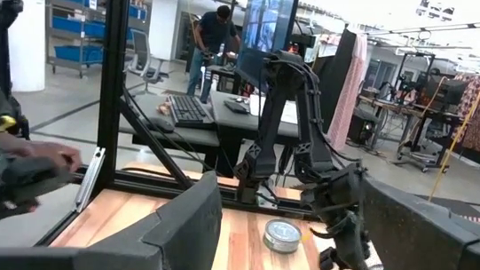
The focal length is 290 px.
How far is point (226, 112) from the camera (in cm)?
117.8
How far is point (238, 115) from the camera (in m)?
1.167
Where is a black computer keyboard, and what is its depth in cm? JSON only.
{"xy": [191, 117], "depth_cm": 113.8}
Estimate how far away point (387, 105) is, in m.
4.972
